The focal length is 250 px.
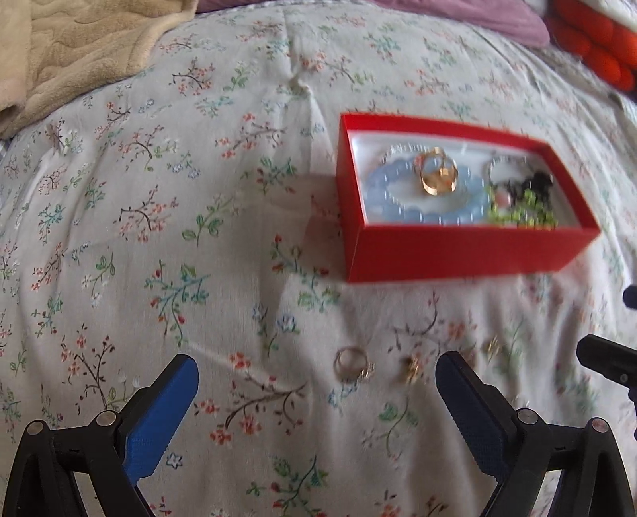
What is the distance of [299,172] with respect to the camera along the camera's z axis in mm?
212

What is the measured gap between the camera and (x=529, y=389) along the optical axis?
5.59 inches

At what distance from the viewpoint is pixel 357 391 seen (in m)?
0.147

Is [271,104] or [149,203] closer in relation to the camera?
[149,203]

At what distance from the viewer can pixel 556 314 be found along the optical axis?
0.529ft

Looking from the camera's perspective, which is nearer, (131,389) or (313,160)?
(131,389)

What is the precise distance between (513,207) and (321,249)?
0.131 m

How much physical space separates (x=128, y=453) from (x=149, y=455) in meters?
0.012

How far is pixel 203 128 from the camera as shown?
0.757 ft

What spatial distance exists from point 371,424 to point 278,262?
10.7 centimetres

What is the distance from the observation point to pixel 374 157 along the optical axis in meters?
0.173

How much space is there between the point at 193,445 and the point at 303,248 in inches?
5.26

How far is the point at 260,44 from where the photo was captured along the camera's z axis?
0.881 feet

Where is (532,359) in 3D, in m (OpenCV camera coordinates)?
(0.143, 0.061, 0.150)

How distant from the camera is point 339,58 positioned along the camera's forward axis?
0.890ft

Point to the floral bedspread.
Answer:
(167,223)

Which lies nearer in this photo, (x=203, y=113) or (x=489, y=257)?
(x=489, y=257)

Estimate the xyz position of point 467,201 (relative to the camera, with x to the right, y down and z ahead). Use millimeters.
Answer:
(90, -40, 157)
